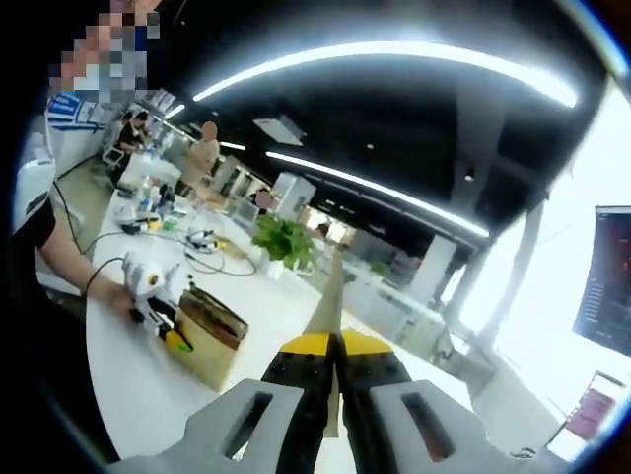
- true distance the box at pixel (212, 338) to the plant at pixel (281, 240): 75 cm.
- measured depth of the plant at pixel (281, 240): 99 cm.
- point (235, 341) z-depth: 26 cm.
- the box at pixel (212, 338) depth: 26 cm.
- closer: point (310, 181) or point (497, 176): Point (497, 176).
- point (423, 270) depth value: 531 cm.
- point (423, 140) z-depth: 251 cm.
